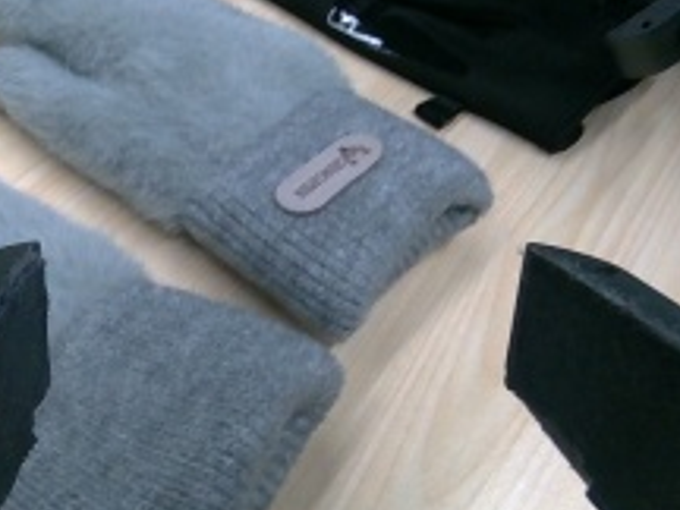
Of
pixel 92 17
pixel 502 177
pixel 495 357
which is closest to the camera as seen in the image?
pixel 495 357

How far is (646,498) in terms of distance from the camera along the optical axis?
0.082 metres

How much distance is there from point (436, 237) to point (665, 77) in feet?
0.535

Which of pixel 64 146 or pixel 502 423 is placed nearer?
pixel 502 423

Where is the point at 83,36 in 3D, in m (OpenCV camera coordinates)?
(-0.092, -0.079, 0.232)

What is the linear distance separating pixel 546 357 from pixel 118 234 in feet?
0.500

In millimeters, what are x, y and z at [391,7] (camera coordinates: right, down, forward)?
(22, -111, 311)

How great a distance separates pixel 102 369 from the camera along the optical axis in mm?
154

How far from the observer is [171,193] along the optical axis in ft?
0.666

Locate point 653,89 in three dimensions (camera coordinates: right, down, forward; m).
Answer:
(0.132, -0.071, 0.319)

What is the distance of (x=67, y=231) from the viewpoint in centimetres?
18.5

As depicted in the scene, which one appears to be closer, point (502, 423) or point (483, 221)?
point (502, 423)

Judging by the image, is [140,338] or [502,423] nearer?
[140,338]

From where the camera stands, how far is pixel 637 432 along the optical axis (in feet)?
0.273

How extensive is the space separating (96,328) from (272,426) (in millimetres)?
51

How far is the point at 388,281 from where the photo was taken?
0.209 meters

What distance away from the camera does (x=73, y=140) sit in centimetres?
21.8

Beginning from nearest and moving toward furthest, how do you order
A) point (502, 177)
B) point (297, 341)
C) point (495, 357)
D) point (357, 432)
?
point (297, 341)
point (357, 432)
point (495, 357)
point (502, 177)

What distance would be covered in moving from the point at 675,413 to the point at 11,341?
0.076 m

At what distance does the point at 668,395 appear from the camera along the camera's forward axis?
79 mm

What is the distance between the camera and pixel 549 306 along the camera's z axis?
0.324 ft

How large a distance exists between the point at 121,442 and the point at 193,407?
0.017 metres

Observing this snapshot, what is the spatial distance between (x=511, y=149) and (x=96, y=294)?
0.568 feet
